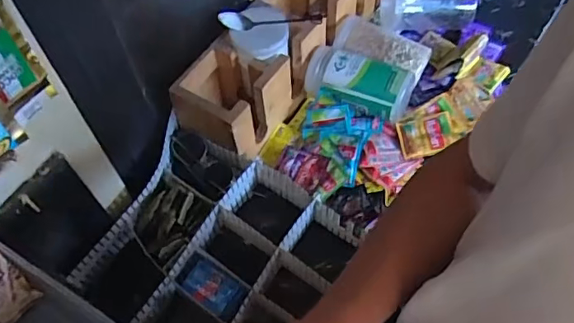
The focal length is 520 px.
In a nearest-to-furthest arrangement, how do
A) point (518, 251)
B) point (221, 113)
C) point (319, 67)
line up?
1. point (518, 251)
2. point (221, 113)
3. point (319, 67)

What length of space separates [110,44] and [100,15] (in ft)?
0.15

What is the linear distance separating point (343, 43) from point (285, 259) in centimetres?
41.0

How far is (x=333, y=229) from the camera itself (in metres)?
0.82

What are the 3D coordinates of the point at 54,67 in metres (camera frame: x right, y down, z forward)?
(-0.268, -0.108, 0.589)

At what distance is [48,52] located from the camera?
1.868 feet

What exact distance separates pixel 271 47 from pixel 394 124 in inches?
9.63

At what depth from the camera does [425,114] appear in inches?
34.81

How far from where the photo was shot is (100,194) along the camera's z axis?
768 mm

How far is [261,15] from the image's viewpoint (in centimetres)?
86.0

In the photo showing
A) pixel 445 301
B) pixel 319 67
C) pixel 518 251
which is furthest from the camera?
pixel 319 67

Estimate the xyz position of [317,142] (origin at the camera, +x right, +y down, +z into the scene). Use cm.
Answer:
(5.1, -3.1, 86.8)

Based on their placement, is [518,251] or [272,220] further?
[272,220]

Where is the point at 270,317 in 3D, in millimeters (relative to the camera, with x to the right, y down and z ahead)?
(-25, 236, 770)

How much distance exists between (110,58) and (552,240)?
0.59 metres

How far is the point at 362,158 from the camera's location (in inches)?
33.43

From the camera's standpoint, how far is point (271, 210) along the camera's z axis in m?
0.86

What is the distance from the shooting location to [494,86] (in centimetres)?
94.5

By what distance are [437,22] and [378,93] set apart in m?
0.27

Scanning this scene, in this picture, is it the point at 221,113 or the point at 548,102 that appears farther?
the point at 221,113

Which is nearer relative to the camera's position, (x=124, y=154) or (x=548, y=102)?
(x=548, y=102)

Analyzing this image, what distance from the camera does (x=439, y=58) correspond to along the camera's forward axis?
0.98 metres

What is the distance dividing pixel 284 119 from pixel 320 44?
0.470 ft
